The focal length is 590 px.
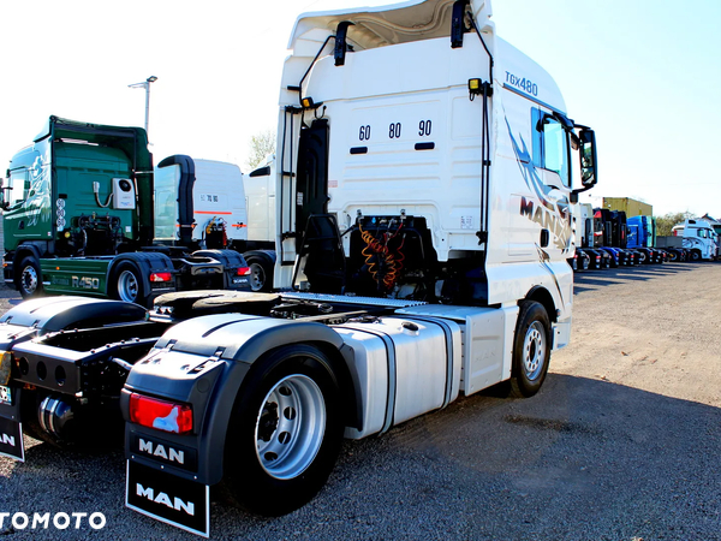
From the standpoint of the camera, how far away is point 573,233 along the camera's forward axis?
6888mm

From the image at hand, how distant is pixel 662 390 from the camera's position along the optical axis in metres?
5.98

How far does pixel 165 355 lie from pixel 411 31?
14.8 ft

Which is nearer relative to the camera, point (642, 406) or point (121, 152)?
point (642, 406)

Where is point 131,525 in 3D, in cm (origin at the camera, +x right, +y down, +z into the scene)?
(-113, 126, 294)

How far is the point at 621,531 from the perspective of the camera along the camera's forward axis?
9.87ft

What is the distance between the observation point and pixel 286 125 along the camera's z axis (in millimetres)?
6126

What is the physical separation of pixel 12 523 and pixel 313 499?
4.87 ft

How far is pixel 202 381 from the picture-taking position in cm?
264

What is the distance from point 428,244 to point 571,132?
2311 mm

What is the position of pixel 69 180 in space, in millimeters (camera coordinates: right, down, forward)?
(-5466, -1680, 11226)

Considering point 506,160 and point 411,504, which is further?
point 506,160

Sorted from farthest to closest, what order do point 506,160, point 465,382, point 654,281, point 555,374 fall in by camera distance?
point 654,281, point 555,374, point 506,160, point 465,382

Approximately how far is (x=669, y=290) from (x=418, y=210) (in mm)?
15819

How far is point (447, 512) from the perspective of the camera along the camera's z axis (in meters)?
3.16

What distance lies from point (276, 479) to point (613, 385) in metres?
4.40

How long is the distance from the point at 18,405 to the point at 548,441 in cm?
351

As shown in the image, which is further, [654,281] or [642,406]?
[654,281]

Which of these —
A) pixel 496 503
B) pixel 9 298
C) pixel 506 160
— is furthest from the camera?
pixel 9 298

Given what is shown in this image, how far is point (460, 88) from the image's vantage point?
5.30 meters

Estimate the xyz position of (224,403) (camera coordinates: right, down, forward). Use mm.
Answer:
(-607, 591, 2654)

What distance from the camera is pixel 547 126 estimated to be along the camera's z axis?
6096 millimetres

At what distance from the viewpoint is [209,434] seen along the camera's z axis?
8.53ft
